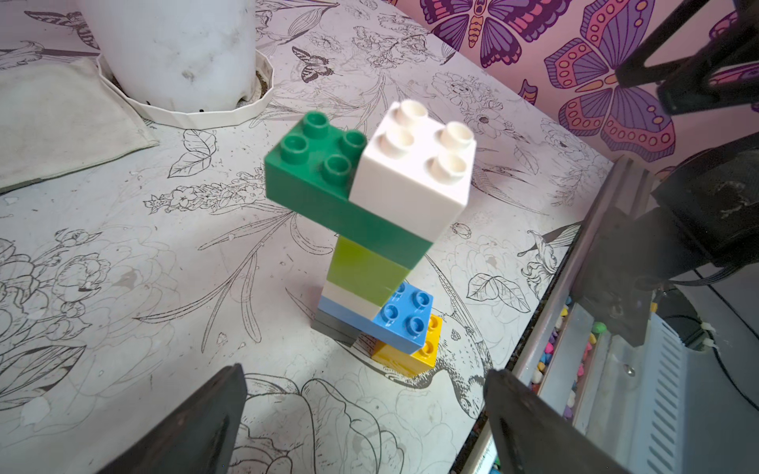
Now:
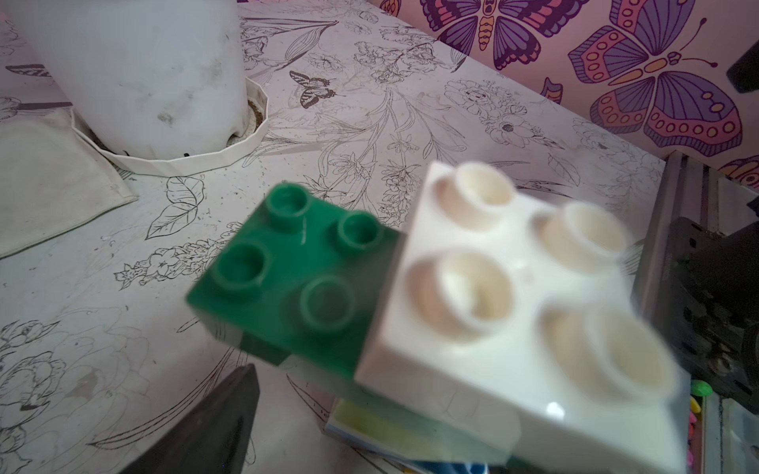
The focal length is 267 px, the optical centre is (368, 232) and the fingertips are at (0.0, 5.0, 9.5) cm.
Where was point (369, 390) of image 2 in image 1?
[355, 206]
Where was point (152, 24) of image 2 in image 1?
out of view
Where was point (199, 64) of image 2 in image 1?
[221, 32]
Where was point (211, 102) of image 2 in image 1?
[228, 66]
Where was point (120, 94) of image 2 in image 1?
[152, 49]
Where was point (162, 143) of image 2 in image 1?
[182, 98]
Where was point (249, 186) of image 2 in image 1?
[255, 144]
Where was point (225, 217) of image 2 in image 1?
[235, 167]
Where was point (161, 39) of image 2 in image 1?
[195, 7]
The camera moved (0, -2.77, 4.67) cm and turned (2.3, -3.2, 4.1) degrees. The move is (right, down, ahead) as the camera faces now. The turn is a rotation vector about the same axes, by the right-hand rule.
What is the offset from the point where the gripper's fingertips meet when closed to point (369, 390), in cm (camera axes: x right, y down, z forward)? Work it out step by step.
Match in image 1: (355, 206)
Lens distortion: small
Corrected for the turn = (355, 206) rotated by (-2.3, 3.2, -4.1) degrees = (368, 217)
Disparity in y = 217 - 390 = -173 px
Pixels from centre = 217 - 232 = -15 px
Depth = (focal length * move down - pixels from centre * move ahead) / disparity = (267 * (-2.77) - (-15) * 4.67) / (-173) = (-739.59 - (-70.05)) / (-173) = -669.54 / (-173) = 3.9 cm
Right of the camera = (x - centre x) * depth / focal length = (369 - 368) * 3.9 / 267 = 0.0 cm
Down from the camera = (y - centre y) * depth / focal length = (390 - 232) * 3.9 / 267 = 2.3 cm
From the fingertips = (right, down, depth) - fingertips = (0.0, 2.3, 3.9) - (0.0, 5.0, 9.5) = (0.0, -2.7, -5.6) cm
Between the fingers? no
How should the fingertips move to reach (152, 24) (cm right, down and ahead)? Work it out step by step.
Match in image 1: out of view, so can't triangulate
Depth by eye ≈ 15.8 cm
Right of the camera ≈ -12.8 cm
Down from the camera ≈ -11.6 cm
From the fingertips = (right, down, depth) - fingertips = (-12.8, -11.6, 15.8) - (0.0, 5.0, 9.5) = (-12.8, -16.6, 6.3) cm
Between the fingers? no
